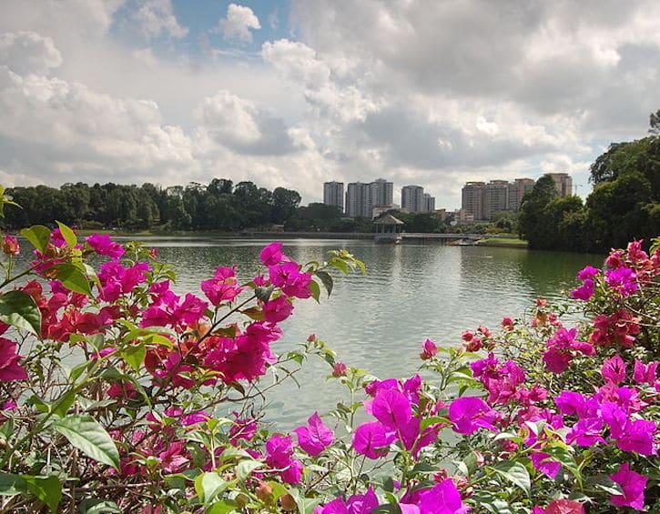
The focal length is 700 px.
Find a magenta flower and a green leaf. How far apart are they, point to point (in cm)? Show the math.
Magenta flower: at (436, 500), depth ≈ 57.1 cm
Green leaf: at (89, 438), depth ≈ 56.9 cm
Gap in the image plane ≈ 28.9 cm
Depth gap = 57.1 − 56.9 = 0.2 cm
Distance = √(gap in the image plane² + depth gap²) = √(28.9² + 0.2²) = 28.9 cm
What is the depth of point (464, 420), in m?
0.584
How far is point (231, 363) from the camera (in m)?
0.599
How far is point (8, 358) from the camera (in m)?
0.589
